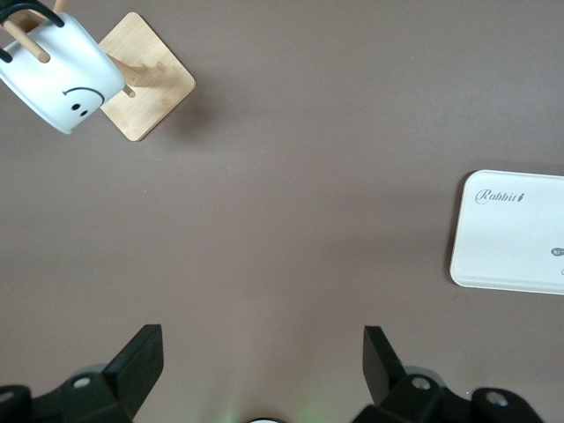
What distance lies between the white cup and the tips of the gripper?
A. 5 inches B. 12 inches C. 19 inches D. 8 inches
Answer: B.
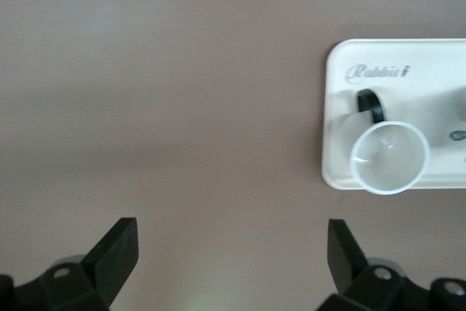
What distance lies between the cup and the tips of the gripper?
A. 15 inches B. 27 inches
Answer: A.
